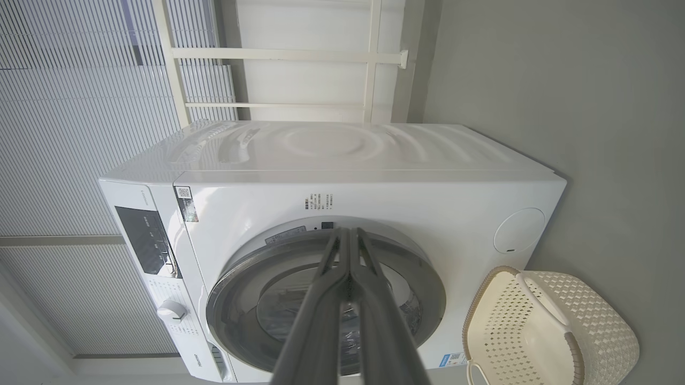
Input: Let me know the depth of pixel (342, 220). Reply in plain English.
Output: The depth of pixel (342, 220) is 45.4 cm.
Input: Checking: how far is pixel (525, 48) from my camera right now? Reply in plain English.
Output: In this image, the depth of pixel (525, 48) is roughly 58.6 cm.
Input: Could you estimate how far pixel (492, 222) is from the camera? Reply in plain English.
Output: The camera sees pixel (492, 222) at a depth of 48.1 cm.
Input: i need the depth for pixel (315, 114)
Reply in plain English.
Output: Pixel (315, 114) sits 131.1 cm from the camera.
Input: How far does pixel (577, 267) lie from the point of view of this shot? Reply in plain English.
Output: Pixel (577, 267) appears at a camera distance of 47.5 cm.
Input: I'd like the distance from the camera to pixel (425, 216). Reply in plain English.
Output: The camera sees pixel (425, 216) at a depth of 46.4 cm.
